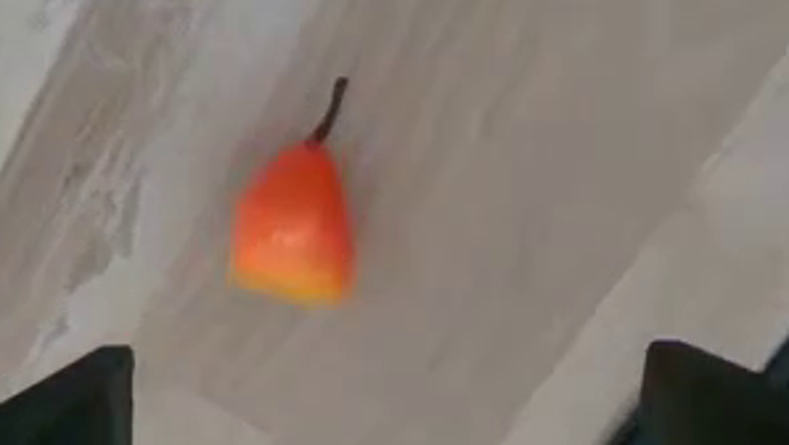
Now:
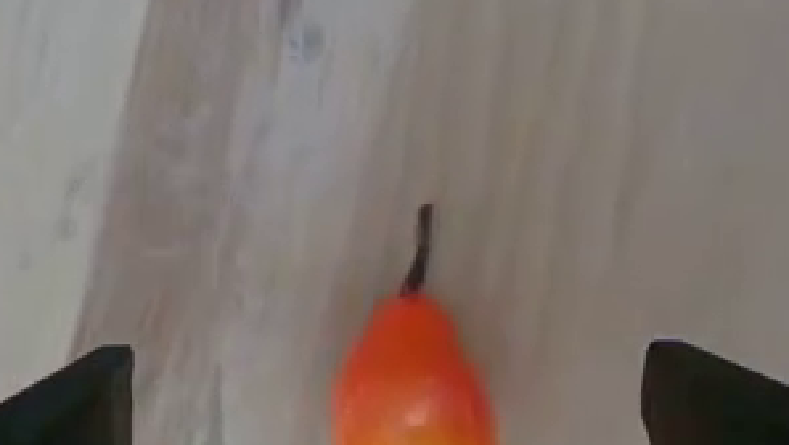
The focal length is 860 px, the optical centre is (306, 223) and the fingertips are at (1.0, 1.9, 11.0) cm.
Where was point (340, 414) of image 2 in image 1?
[235, 223]
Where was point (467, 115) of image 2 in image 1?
[393, 14]
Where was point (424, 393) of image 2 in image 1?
[304, 223]
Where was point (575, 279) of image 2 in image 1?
[441, 166]
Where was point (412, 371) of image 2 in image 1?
[299, 204]
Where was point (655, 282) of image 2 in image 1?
[499, 184]
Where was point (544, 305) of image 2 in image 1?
[411, 180]
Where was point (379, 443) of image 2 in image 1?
[259, 254]
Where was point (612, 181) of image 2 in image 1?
[488, 98]
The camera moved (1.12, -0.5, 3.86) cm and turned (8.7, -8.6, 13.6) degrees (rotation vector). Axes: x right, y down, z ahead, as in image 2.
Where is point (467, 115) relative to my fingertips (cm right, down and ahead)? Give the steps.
In image 1: (393, 14)
Lens distortion: small
Without the rotation = (393, 14) rotated by (-8.7, 8.6, -13.6) degrees = (485, 115)
Shift in x = 485 - 467 = 18 px
Pixels from centre = 485 - 306 = 179 px
Depth = (focal length · move right - pixels from centre · move ahead) / shift = (860 · 1.12 - 179 · 3.86) / 18 = (963.2 - 690.94) / 18 = 272.26 / 18 = 15.1 cm
Right of the camera = (x - centre x) · depth / focal length = (467 - 306) · 15.1 / 860 = 2.8 cm
Down from the camera = (y - centre y) · depth / focal length = (115 - 223) · 15.1 / 860 = -1.9 cm
Offset = (right, down, depth) - fingertips = (2.8, -1.9, 15.1) - (1.0, 1.9, 11.0) = (1.8, -3.8, 4.1) cm
Between the fingers? no
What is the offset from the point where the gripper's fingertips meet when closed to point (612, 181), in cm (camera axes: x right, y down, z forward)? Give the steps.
In image 1: (488, 98)
Lens distortion: small, but there's too little parallax to triangulate reliably
Depth ≈ 15.2 cm
Right of the camera = (x - centre x) · depth / focal length = (612 - 306) · 15.2 / 860 = 5.4 cm
Down from the camera = (y - centre y) · depth / focal length = (181 - 223) · 15.2 / 860 = -0.7 cm
Offset = (right, down, depth) - fingertips = (5.4, -0.7, 15.2) - (1.0, 1.9, 11.0) = (4.4, -2.6, 4.2) cm
Between the fingers? no
